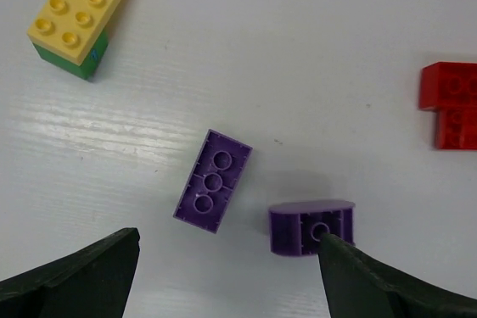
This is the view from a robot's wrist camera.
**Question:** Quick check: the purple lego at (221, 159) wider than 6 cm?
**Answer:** Nope.

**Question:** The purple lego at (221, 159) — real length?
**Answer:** 6.3 cm.

